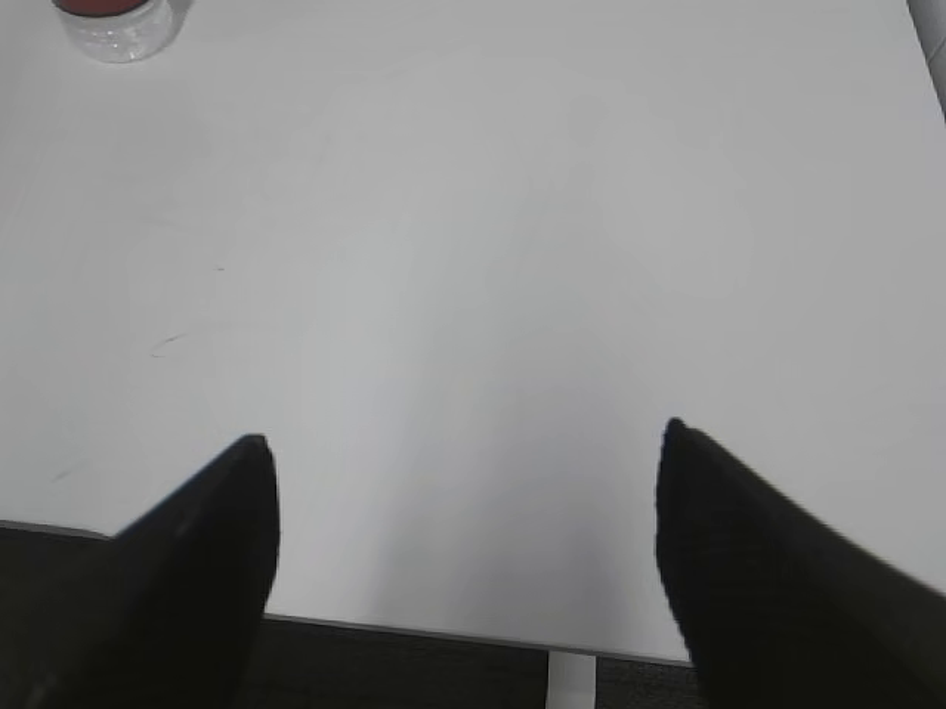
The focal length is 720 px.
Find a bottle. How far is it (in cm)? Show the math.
Position in the image: (116, 30)
Edges: (67, 31), (172, 31)
Apparent span = 172 - 67 = 105 px
True span ≈ 6.3 cm
Distance = focal length · true span / apparent span = 720 · 6.3 / 105 = 43.2 cm
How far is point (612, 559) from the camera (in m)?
0.32
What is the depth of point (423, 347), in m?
0.36
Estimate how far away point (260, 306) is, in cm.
36.0
